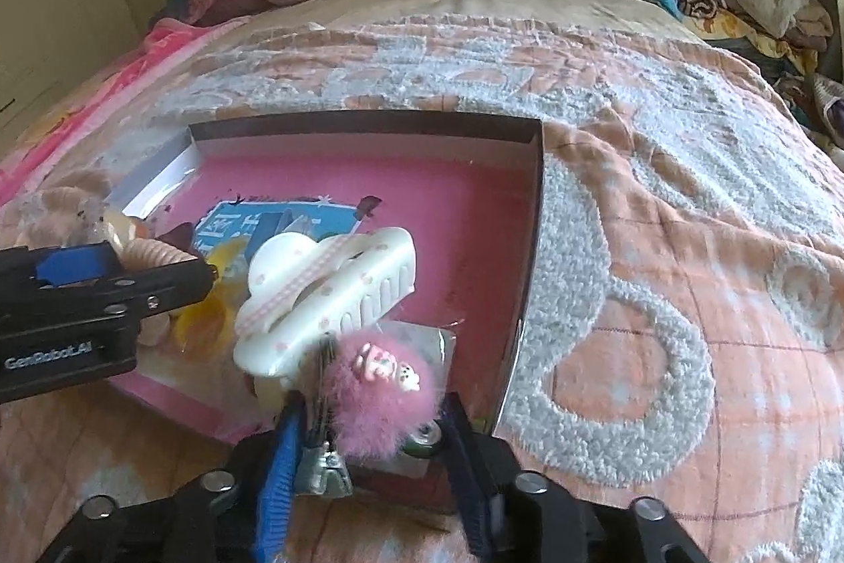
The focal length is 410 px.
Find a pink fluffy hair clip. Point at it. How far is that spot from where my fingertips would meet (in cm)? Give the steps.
Where the fingertips would meet: at (376, 415), depth ~ 12.9 cm
Pink fluffy hair clip: at (377, 383), depth ~ 9.9 cm
Ahead = object depth - fingertip depth = 9.9 - 12.9 = -3.0 cm
Right of the fingertips ~ 0.0 cm
Down from the fingertips ~ -1.7 cm
Straight-line distance = sqrt(ahead**2 + right**2 + down**2) = sqrt((-3.0)**2 + 0.0**2 + (-1.7)**2) = 3.4 cm
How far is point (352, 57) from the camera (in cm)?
45.2
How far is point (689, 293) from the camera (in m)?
0.161
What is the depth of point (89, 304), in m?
0.098
